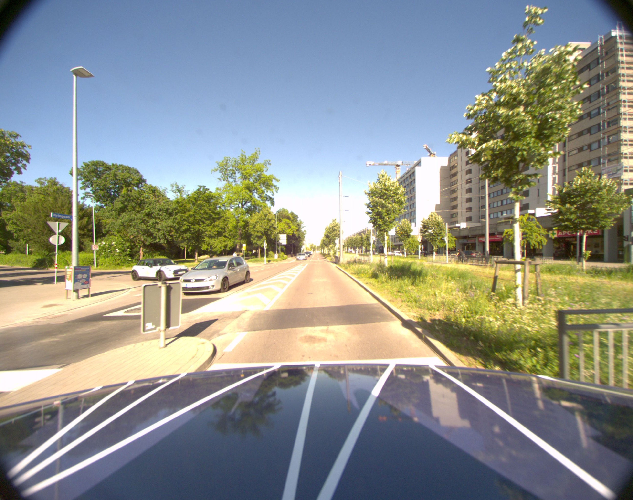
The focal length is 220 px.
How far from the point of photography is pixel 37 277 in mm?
18370

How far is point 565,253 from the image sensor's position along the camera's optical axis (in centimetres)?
3680

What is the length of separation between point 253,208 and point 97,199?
159 ft

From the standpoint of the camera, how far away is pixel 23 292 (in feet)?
34.7

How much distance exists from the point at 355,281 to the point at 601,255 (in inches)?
1750

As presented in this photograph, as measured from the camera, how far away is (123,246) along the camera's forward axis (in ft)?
90.5

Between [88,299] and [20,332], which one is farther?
[88,299]

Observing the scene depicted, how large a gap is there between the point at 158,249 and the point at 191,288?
31839mm

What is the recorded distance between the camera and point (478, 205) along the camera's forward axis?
211 ft

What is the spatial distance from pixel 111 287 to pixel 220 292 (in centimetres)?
850

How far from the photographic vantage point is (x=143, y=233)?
2673 centimetres

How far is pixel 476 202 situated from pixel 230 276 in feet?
248

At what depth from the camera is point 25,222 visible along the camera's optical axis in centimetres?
2991

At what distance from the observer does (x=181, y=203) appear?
103ft

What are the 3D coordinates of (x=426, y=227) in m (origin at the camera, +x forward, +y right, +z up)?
(30.81, 15.08, 3.42)

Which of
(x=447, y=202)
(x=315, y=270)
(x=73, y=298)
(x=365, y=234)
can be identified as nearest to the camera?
(x=73, y=298)

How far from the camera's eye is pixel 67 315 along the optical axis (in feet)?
22.6

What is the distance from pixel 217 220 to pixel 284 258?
1493 cm

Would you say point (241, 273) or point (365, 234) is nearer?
point (241, 273)

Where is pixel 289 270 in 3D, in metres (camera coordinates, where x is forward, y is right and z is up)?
(19.48, -2.48, -1.59)

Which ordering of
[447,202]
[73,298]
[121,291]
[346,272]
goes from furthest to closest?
[447,202], [346,272], [121,291], [73,298]

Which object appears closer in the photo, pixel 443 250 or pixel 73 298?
pixel 73 298

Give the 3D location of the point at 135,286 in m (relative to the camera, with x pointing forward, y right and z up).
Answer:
(12.52, -10.26, -1.94)
